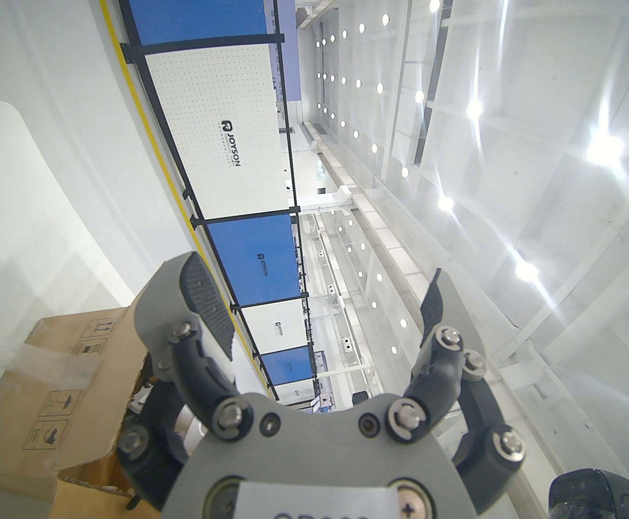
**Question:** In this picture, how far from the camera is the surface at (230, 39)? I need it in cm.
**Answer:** 172.4 cm

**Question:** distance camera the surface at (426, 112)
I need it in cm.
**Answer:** 376.6 cm

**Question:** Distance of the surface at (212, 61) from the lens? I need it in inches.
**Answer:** 70.7 in

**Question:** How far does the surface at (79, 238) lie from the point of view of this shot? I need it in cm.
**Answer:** 47.1 cm

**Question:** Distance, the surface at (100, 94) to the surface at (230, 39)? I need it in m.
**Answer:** 1.034 m

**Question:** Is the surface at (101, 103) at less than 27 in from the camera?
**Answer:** no

